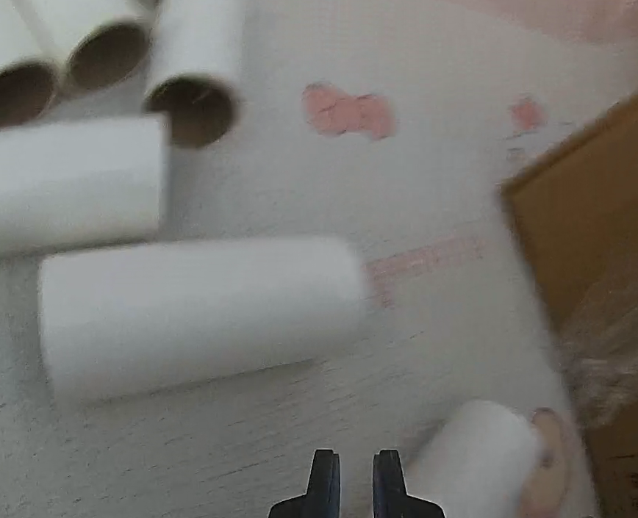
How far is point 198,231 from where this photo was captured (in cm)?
17.6

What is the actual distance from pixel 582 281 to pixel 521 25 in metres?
0.350

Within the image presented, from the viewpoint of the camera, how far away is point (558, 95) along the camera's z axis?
38.6 cm

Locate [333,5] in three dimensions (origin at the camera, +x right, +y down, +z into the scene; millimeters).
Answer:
(5, -178, 279)

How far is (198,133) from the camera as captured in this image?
18.7 cm

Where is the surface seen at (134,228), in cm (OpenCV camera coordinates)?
(-6.1, -1.2, 14.1)

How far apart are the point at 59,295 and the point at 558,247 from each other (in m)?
0.243

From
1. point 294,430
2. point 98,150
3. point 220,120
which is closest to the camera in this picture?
point 98,150

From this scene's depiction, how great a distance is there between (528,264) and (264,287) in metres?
0.189

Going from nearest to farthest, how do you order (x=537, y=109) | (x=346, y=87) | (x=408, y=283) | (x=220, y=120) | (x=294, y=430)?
(x=294, y=430) < (x=220, y=120) < (x=408, y=283) < (x=346, y=87) < (x=537, y=109)

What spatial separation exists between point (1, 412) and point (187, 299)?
3.11 inches

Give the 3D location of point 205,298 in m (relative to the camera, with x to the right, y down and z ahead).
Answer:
(-0.032, 0.011, 0.126)

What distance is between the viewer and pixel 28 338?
131mm

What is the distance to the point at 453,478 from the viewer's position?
142 mm

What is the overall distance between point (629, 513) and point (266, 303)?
24.6 centimetres

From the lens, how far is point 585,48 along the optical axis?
17.62 inches

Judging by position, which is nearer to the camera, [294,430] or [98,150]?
[98,150]

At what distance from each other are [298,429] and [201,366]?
0.053 m

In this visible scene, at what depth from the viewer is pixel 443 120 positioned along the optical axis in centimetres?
27.6

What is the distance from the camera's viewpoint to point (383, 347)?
0.190 meters

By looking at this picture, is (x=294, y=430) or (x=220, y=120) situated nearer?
(x=294, y=430)

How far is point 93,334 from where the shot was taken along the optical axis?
0.109m

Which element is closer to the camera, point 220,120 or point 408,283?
point 220,120
